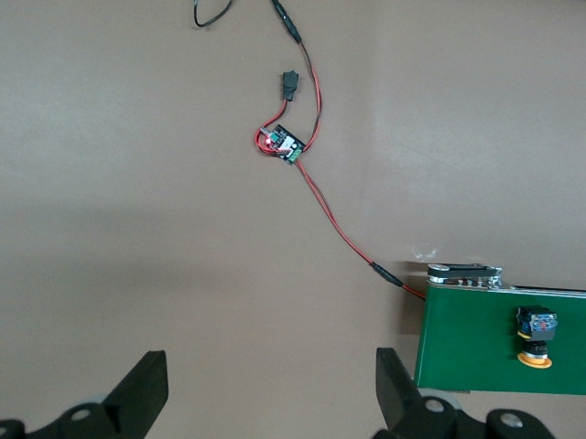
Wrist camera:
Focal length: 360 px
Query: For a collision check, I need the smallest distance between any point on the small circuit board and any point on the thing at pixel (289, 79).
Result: About 3.5cm.
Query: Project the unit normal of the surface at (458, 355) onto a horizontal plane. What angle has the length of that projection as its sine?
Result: About 3°.
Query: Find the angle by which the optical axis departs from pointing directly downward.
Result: About 8°.
